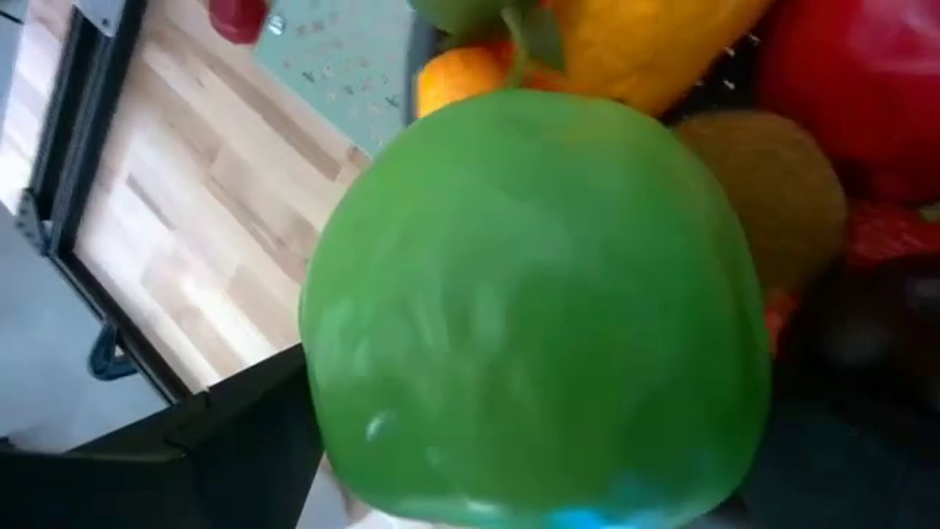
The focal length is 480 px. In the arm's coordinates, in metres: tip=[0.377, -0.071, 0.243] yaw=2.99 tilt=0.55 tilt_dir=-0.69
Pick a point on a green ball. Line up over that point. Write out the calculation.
Green ball: at (530, 294)
Going straight down, the gripper lands at: (518, 351)
Error right in the picture ≈ 0.019 m
Error up in the picture ≈ 0.019 m
Picture right, in the arm's axes = (cos(yaw), sin(yaw)) = (cos(2.99), sin(2.99)) = (-0.989, 0.151)
Picture up, in the arm's axes = (-sin(yaw), cos(yaw)) = (-0.151, -0.989)
Move = error right * picture right + error up * picture up = 0.019 * (-0.989, 0.151) + 0.019 * (-0.151, -0.989) = (-0.022, -0.016) m
Goal = tip + move = (0.377, -0.071) + (-0.022, -0.016) = (0.355, -0.087) m
Length of the move = sqrt((-0.022)^2 + (-0.016)^2) = 0.027 m
Lined up before the move (within 0.02 m)? 0.027 >= 0.02, so no
